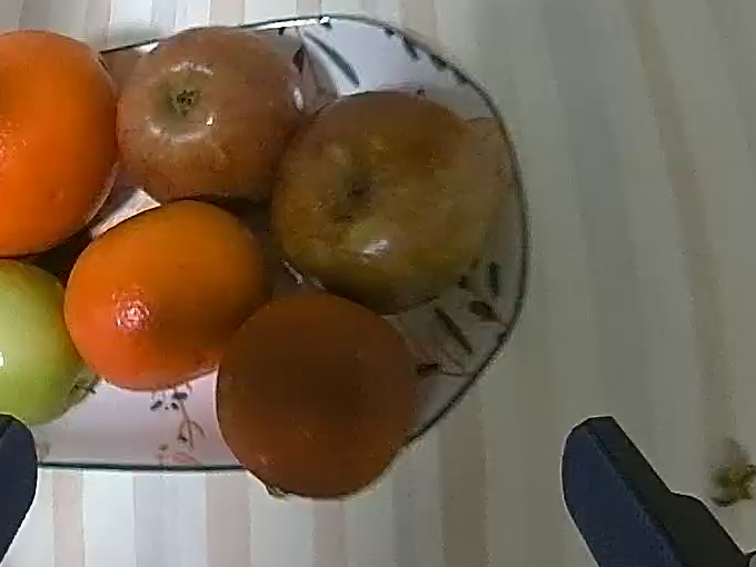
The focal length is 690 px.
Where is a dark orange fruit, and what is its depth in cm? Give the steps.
Position in the image: (319, 395)
Edges: (248, 473), (383, 319)
Apparent span = √((383 − 248)² + (473 − 319)²) = 205 px
Real span ≈ 5.2 cm
Depth = focal length × real span / apparent span = 690 × 5.2 / 205 = 17.5 cm
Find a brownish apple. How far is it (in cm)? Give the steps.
Position in the image: (386, 200)
Edges: (282, 160), (497, 238)
Apparent span = √((497 − 282)² + (238 − 160)²) = 229 px
Real span ≈ 6.5 cm
Depth = focal length × real span / apparent span = 690 × 6.5 / 229 = 19.6 cm
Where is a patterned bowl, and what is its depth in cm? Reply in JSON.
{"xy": [453, 356], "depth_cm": 20.6}
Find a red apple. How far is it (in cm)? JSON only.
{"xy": [208, 117], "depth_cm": 19.7}
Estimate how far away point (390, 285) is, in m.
0.182
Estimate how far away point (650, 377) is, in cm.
21.0
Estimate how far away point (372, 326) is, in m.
0.173
